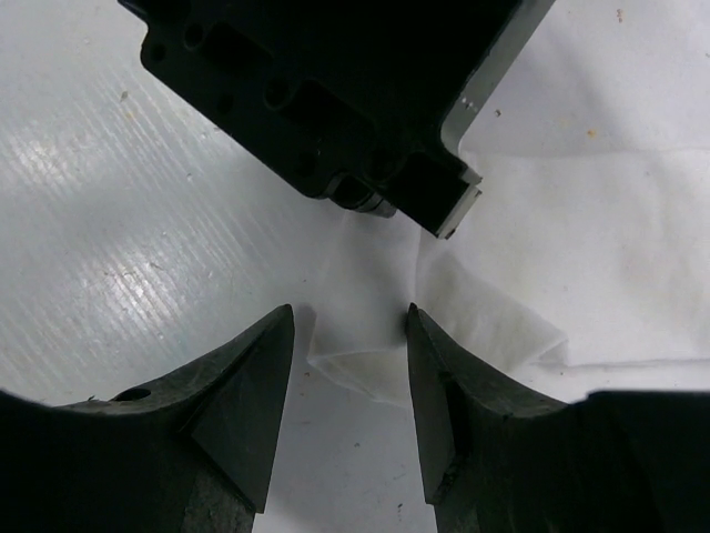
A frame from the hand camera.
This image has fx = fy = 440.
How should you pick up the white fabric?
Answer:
Pinch a raised fold gently, then lift slowly.
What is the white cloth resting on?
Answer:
The white cloth is lying on a pale, slightly dirty flat surface.
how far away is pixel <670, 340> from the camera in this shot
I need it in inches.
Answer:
7.4
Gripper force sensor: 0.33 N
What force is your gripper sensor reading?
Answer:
0.33 N
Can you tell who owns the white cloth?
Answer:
No, I can't tell who owns the cloth from this photo.
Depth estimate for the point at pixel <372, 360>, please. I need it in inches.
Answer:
6.5
